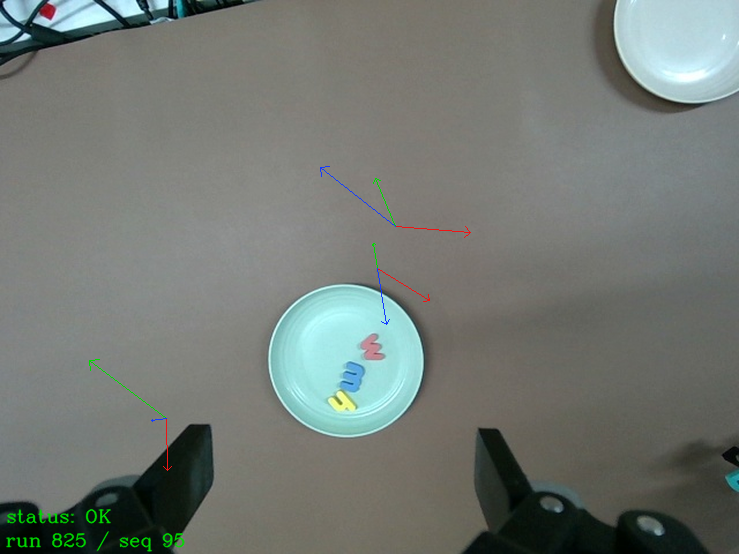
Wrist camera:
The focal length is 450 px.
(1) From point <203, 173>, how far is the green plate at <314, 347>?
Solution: 272 mm
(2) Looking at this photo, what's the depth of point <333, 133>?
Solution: 578 mm
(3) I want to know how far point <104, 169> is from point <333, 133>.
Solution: 309 mm
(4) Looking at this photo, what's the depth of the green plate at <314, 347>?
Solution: 594 mm
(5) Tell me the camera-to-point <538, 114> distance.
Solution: 568 mm
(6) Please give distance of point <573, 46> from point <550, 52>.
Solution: 30 mm
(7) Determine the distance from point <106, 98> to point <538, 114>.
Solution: 564 mm
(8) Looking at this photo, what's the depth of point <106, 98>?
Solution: 585 mm
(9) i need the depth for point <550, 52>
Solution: 562 mm
